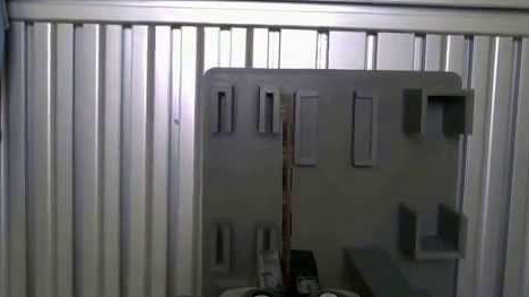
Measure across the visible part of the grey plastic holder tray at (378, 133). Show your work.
Actual span ≈ 20.4 cm
Edge pixels: (202, 182), (455, 191)
Apparent span = √((455 - 202)² + (191 - 182)²) = 253 px
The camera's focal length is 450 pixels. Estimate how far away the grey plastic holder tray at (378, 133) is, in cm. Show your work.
Distance from the camera = focal length · actual span / apparent span = 450 · 20.4 / 253 = 36.3 cm
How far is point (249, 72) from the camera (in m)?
0.35
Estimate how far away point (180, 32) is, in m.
0.36
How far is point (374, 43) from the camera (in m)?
0.36
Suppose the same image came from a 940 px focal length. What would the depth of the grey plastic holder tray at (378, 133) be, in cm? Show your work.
Distance from the camera = focal length · actual span / apparent span = 940 · 20.4 / 253 = 75.8 cm
